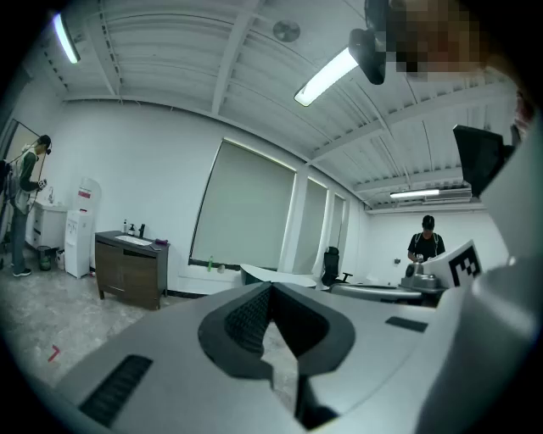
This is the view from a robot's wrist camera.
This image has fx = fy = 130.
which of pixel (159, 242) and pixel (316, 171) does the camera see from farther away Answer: pixel (316, 171)
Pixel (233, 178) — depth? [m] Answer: approximately 2.07 m
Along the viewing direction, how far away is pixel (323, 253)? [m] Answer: approximately 2.83 m
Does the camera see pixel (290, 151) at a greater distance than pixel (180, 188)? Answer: yes
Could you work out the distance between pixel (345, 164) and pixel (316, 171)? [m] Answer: approximately 0.70 m
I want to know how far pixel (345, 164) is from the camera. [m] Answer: approximately 2.54 m
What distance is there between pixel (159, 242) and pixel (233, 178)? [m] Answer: approximately 1.46 m
